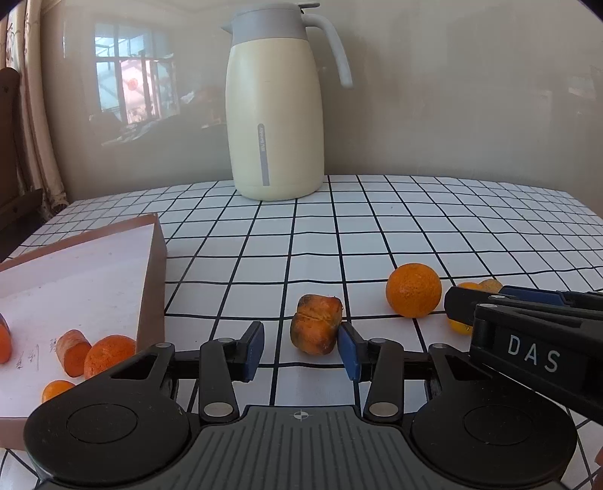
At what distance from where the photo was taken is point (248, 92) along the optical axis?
0.29 meters

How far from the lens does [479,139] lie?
0.41 metres

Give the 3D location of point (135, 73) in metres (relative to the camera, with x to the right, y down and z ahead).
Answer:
(-0.314, -0.354, 0.376)

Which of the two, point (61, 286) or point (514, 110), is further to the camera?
point (514, 110)

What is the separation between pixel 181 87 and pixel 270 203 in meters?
0.29

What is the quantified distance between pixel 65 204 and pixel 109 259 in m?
0.47

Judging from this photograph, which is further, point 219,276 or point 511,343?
point 219,276

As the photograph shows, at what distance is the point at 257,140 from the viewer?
0.32 meters

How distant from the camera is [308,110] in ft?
1.05

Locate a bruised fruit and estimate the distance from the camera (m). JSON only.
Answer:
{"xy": [317, 324], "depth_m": 0.140}

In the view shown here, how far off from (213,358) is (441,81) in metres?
0.52

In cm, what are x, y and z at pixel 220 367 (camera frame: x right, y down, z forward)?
(-2.5, 3.3, 8.1)

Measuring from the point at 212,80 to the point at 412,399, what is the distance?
1.681 ft

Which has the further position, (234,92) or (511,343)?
(234,92)

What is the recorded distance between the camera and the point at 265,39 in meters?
0.26

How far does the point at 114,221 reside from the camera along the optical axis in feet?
1.18

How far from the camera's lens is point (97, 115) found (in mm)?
415

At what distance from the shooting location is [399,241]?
10.80 inches
